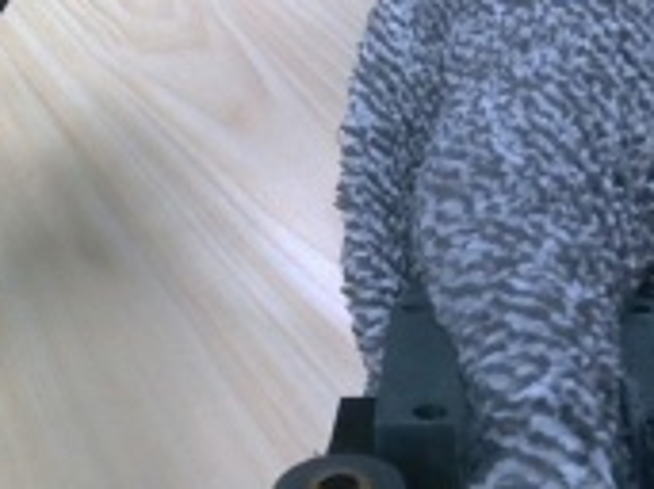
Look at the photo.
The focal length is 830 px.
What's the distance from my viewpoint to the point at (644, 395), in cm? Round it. ~8 cm
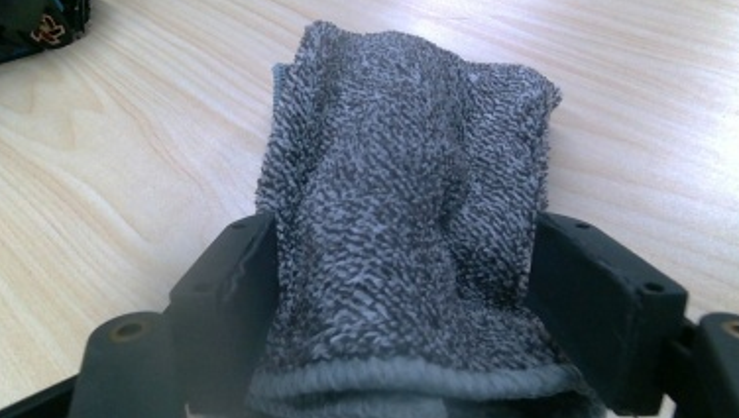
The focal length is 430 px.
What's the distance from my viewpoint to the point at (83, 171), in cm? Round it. ~18 cm
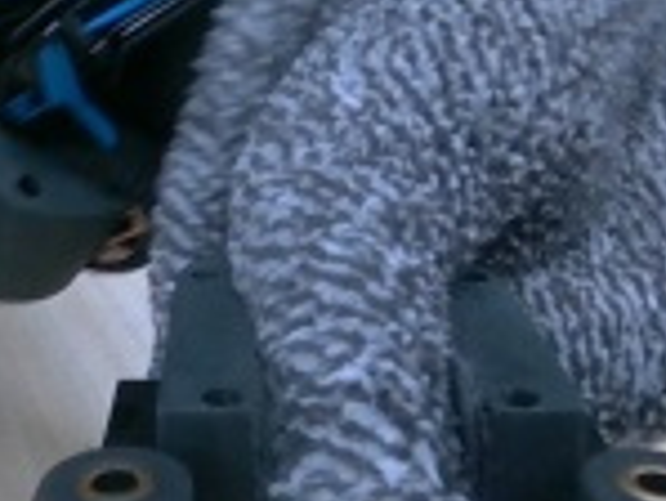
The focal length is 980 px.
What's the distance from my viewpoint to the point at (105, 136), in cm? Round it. ~12 cm
